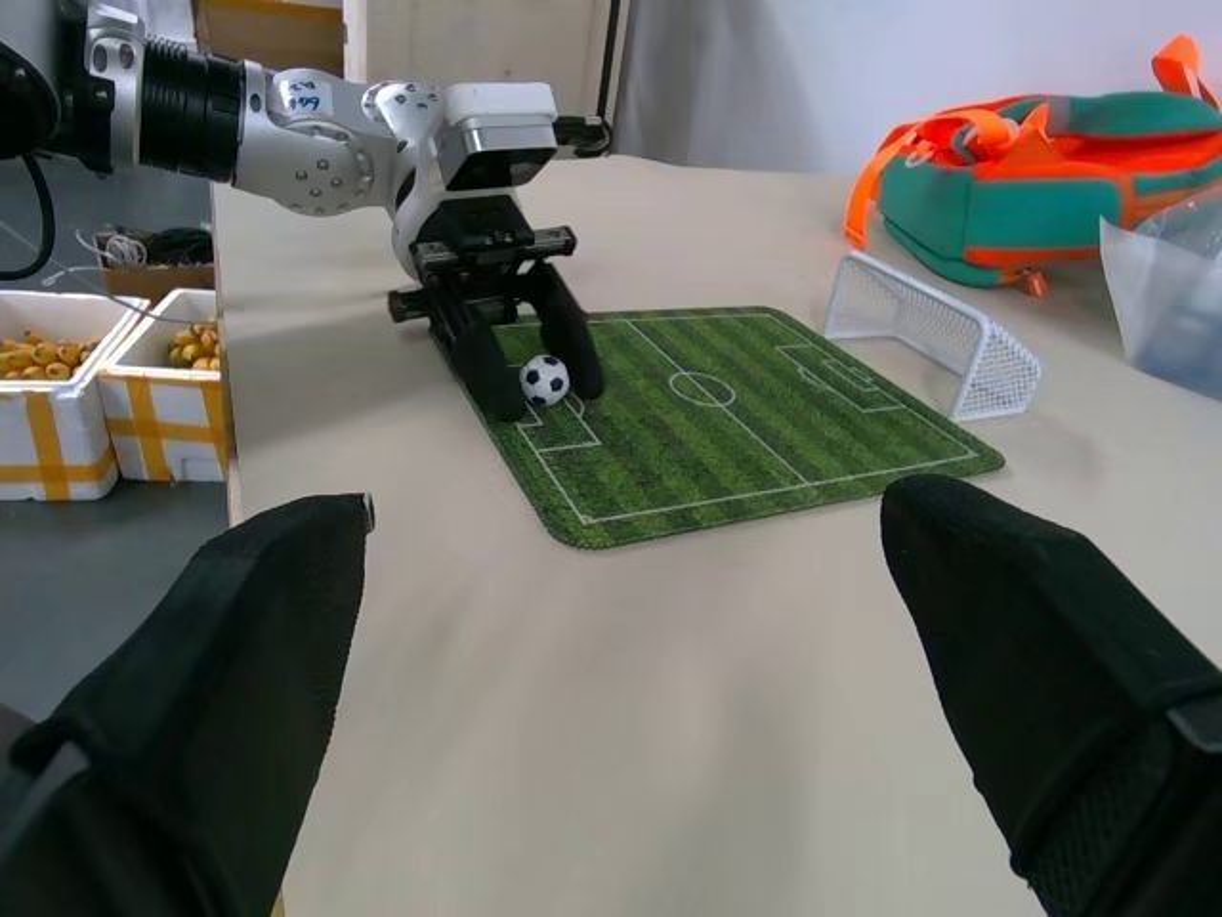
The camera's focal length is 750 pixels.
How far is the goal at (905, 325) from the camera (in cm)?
42.3
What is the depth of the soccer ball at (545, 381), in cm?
33.7
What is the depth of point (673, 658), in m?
0.221
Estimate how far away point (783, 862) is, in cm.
16.9
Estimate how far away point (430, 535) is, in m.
0.257
